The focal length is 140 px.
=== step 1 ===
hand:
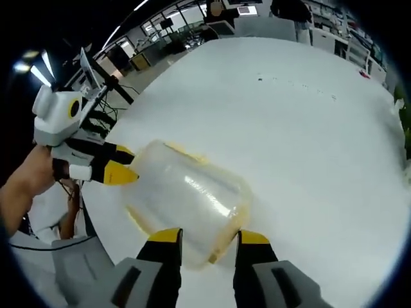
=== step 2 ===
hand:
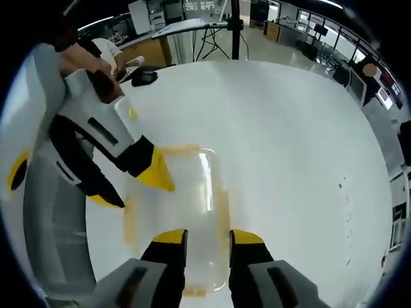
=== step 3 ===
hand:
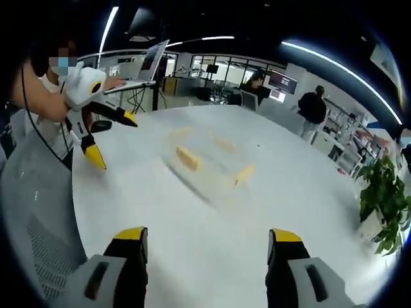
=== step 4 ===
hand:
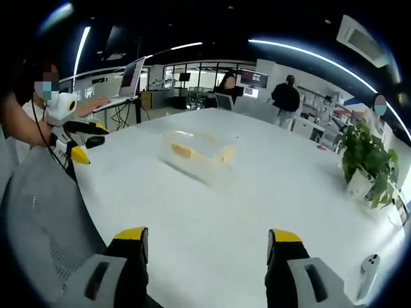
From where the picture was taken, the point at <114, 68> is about 132.1 inches away.
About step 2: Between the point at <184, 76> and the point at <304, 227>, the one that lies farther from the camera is the point at <184, 76>.
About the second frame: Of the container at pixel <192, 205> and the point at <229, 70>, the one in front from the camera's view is the container at pixel <192, 205>.
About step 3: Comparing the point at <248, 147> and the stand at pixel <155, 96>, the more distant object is the stand at pixel <155, 96>.
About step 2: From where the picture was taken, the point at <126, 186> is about 8.7 inches away.
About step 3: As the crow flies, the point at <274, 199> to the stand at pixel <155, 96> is 34.3 inches.
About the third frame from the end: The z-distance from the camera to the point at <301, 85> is 12.5 inches.
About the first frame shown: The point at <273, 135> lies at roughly 8.1 inches from the camera.
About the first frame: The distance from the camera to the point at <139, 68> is 128.4 inches.
